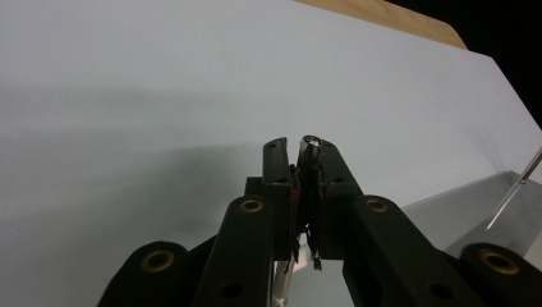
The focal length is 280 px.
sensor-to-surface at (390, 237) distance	0.06 meters
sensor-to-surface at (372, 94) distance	0.23 meters
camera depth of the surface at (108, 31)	0.13 meters
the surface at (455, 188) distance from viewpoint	0.23 meters
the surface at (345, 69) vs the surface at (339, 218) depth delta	0.15 meters
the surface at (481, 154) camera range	0.29 meters
